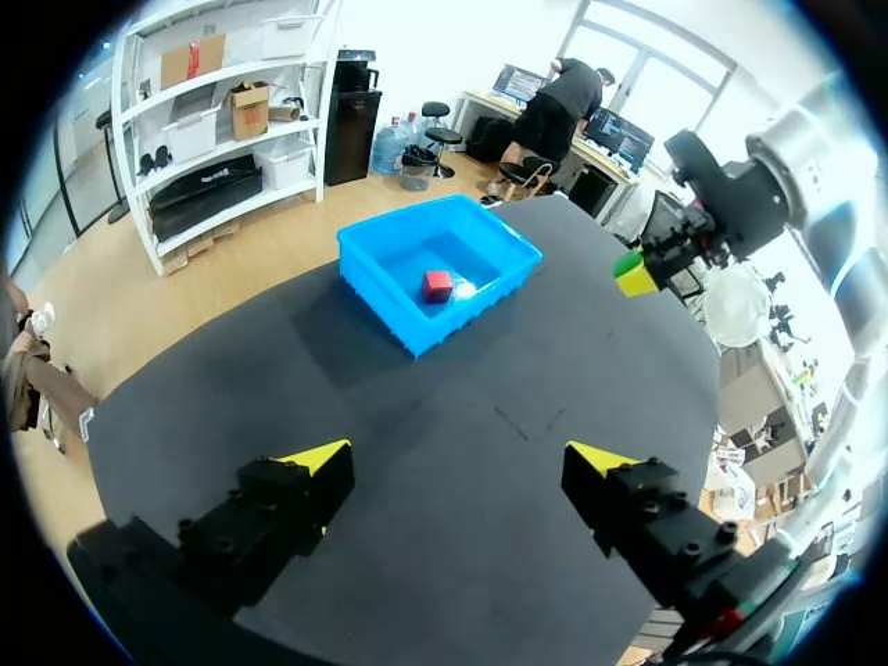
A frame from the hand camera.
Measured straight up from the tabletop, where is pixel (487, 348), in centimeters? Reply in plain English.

Its height is 0.0 centimeters.

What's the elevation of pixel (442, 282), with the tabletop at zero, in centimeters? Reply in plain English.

Its height is 3.4 centimeters.

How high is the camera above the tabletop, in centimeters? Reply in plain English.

The camera is at 27.5 centimeters.

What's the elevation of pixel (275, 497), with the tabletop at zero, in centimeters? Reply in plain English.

It's 19.6 centimeters up.

